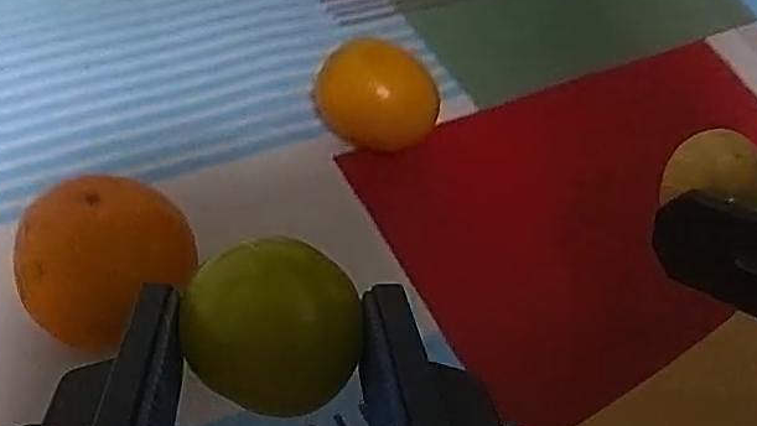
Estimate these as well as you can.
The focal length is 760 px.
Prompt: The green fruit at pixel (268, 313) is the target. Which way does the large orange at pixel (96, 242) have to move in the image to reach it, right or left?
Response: Right.

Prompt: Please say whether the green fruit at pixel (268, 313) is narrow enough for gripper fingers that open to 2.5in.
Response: Yes.

